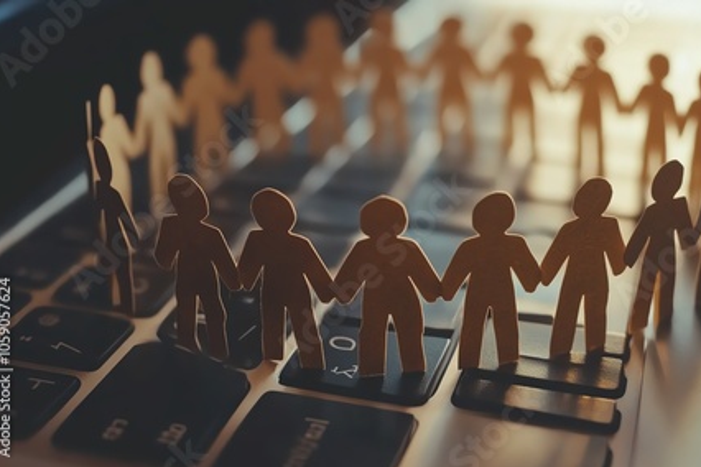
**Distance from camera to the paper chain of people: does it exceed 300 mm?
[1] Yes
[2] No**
[2]

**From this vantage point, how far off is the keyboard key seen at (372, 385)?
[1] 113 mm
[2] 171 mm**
[2]

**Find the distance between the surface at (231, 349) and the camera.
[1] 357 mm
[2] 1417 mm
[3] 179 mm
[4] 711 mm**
[3]

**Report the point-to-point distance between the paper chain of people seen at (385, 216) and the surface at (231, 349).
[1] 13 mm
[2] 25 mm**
[2]

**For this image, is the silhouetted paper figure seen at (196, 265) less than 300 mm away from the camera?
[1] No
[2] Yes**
[2]

